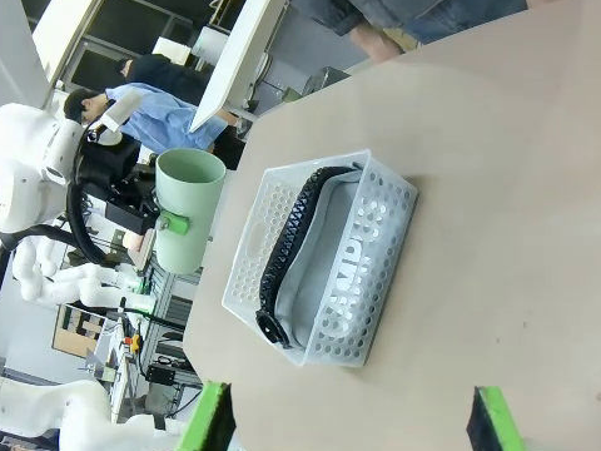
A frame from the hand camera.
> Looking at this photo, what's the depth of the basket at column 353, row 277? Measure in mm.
411mm
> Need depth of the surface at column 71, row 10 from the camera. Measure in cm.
411.4cm
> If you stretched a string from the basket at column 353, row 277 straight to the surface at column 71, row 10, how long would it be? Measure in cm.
505.7cm
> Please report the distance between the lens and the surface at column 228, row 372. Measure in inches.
29.8in
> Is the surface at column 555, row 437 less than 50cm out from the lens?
Yep
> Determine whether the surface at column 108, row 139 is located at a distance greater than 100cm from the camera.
Nope
